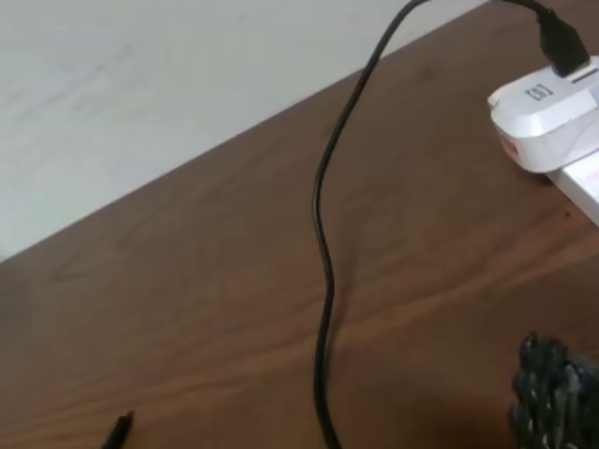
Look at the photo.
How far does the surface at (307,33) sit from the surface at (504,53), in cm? Best guess: 18.9 cm.
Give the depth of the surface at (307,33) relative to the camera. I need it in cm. 57.1 cm, roughly.
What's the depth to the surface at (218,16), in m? Depth: 0.552 m.
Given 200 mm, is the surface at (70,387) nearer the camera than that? Nope
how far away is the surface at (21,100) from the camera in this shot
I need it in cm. It's 57.4 cm away.
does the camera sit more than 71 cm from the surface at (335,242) Nope
